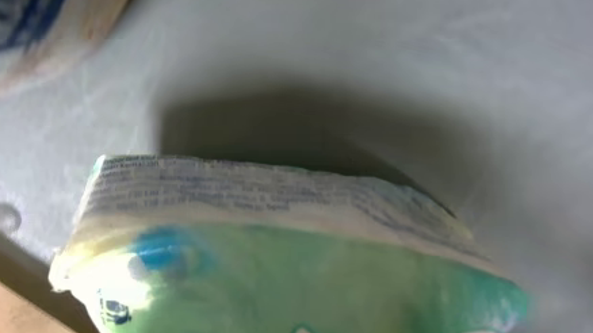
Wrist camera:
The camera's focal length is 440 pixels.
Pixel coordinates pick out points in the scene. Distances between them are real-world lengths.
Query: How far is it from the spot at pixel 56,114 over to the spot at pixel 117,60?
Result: It comes to 1.7 cm.
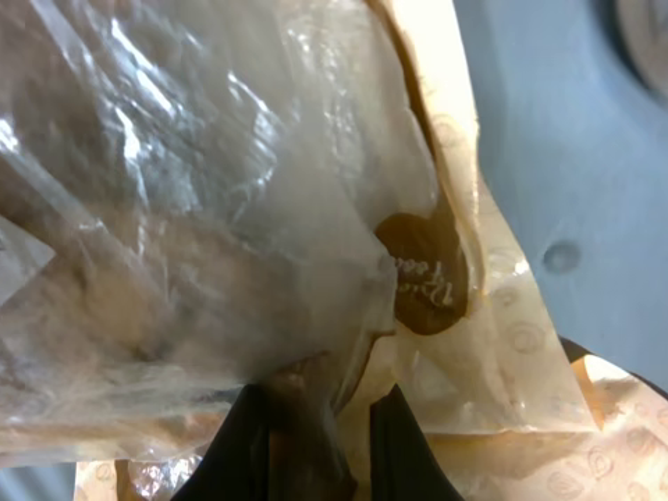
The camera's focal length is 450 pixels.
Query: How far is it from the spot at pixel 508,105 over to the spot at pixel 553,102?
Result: It comes to 0.8 cm.
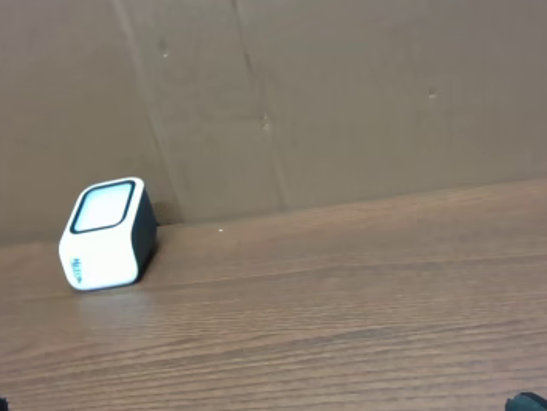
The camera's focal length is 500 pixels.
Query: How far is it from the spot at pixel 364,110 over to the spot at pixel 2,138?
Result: It comes to 51.4 cm.
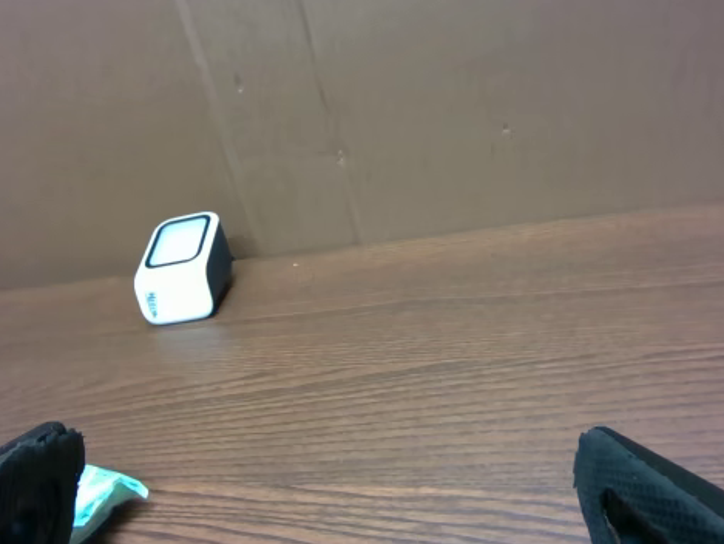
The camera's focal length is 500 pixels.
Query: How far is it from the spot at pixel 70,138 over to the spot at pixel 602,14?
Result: It comes to 66.9 cm.
